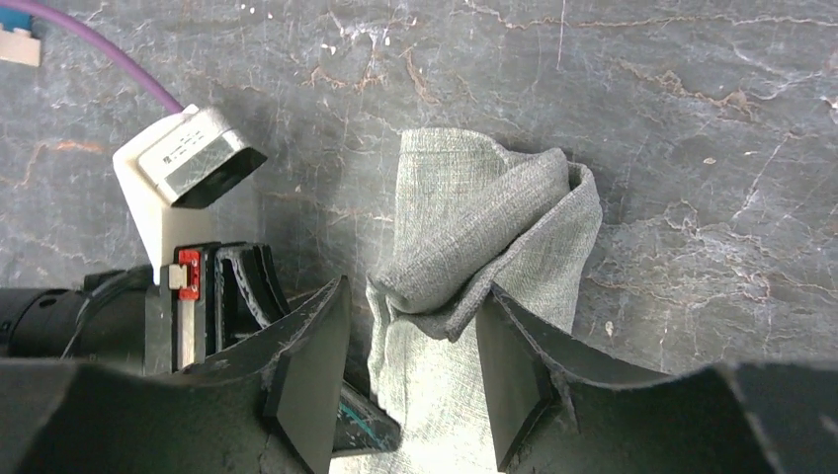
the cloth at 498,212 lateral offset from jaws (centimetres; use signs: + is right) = 3.1
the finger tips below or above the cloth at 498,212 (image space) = below
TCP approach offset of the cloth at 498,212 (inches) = 0.9
